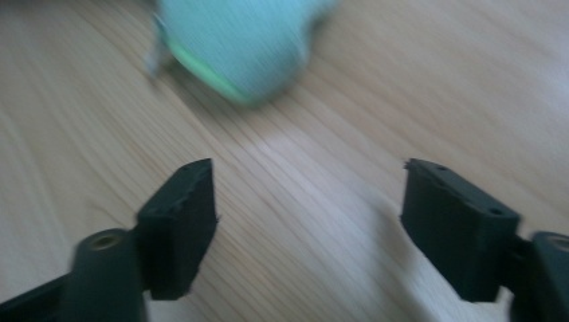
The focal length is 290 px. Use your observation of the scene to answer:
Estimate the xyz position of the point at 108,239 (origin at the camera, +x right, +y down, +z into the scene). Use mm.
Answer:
(-38, 17, 63)

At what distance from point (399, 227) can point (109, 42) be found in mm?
190

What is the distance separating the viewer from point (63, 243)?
121 millimetres

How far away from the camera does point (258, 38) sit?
121 millimetres

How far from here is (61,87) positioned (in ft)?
0.529

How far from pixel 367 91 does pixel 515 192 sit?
3.00 inches

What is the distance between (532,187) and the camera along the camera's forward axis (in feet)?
0.387

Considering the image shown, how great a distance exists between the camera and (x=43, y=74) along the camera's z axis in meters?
0.167

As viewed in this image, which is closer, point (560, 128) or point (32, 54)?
point (560, 128)

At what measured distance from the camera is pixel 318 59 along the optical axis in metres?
0.157

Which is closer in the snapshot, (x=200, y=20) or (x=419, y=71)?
(x=200, y=20)

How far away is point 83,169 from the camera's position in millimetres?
136

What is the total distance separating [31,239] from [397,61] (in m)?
0.190

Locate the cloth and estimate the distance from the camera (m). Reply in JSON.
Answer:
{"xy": [242, 40], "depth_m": 0.121}

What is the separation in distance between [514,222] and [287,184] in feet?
0.262

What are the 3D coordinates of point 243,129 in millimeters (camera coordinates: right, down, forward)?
(-19, -15, 140)

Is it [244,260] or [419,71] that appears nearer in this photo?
[244,260]

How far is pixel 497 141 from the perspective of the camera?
128mm
